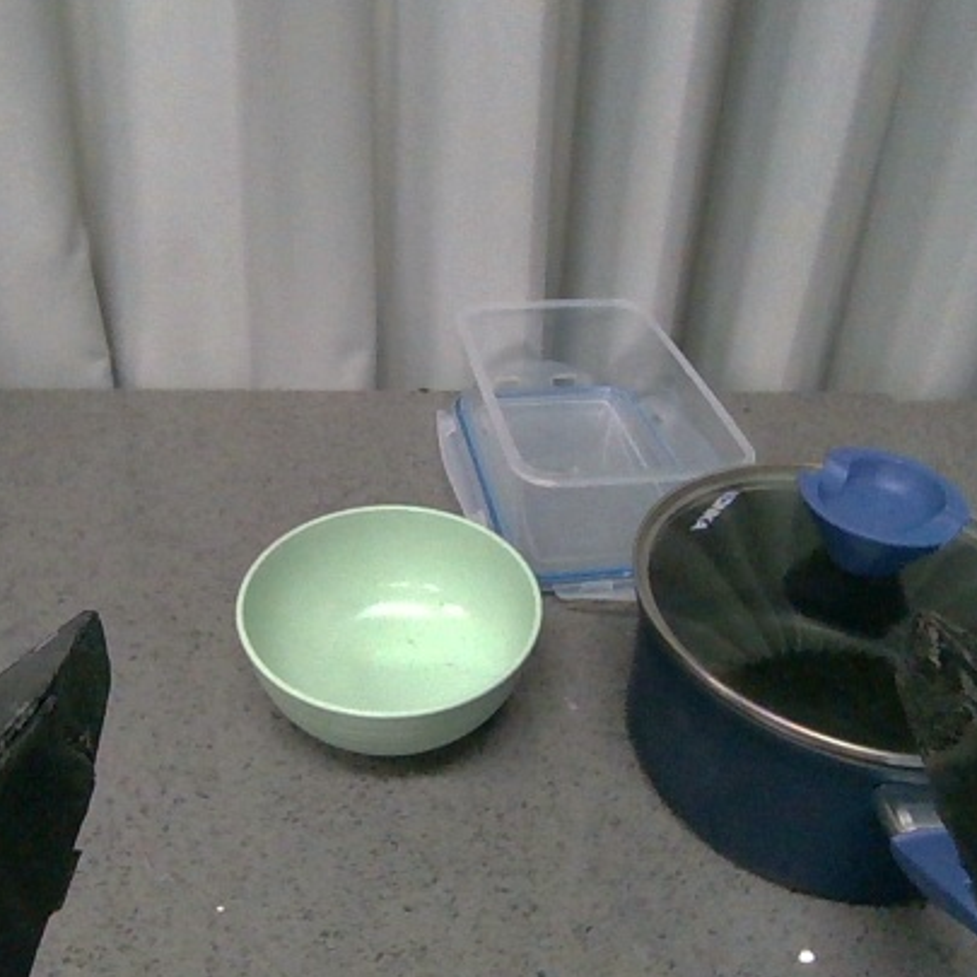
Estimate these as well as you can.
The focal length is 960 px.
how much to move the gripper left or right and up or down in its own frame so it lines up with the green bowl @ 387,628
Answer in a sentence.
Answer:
The gripper should go 19 mm to the left and 265 mm down.
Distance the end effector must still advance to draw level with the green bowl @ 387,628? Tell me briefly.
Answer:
About 291 mm along the axis.
